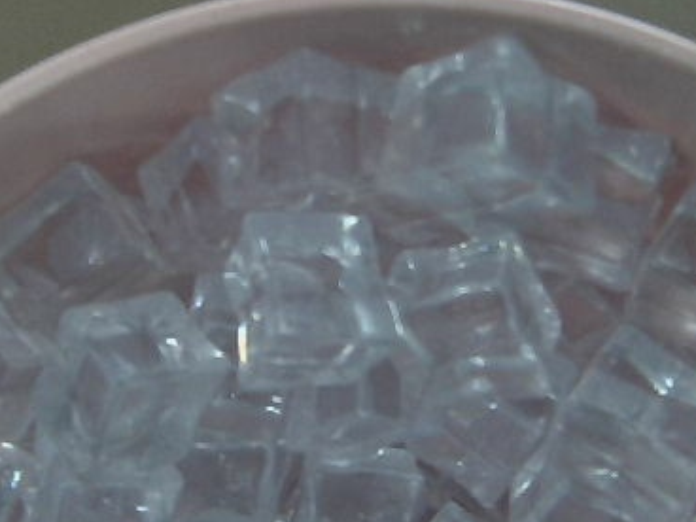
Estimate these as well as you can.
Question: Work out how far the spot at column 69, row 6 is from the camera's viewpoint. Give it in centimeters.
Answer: Looks like 20.5 centimeters.

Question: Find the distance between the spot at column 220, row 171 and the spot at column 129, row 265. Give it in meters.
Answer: approx 0.023 meters

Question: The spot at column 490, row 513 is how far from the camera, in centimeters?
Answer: About 16.8 centimeters.

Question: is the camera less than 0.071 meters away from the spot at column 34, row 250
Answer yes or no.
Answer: No

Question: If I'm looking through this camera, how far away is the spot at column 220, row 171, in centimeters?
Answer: 13.6 centimeters from the camera.

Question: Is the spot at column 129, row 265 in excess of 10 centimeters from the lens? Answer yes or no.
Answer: Yes

